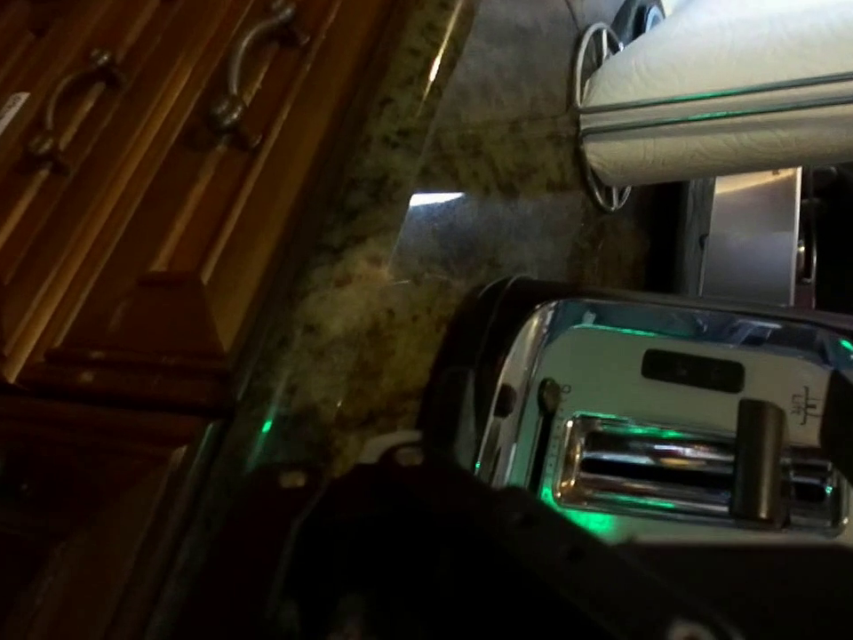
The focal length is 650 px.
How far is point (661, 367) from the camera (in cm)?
24.0
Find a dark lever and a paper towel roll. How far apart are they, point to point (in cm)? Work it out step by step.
Dark lever: at (759, 463), depth ~ 20.5 cm
Paper towel roll: at (793, 98), depth ~ 35.5 cm
Difference in the image plane ~ 18.2 cm
Depth difference = 35.5 - 20.5 = 15.0 cm
Total distance = sqrt(difference in the image plane**2 + depth difference**2) = sqrt(18.2**2 + 15.0**2) = 23.6 cm
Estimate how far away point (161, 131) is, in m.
0.380
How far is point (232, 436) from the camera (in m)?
0.214
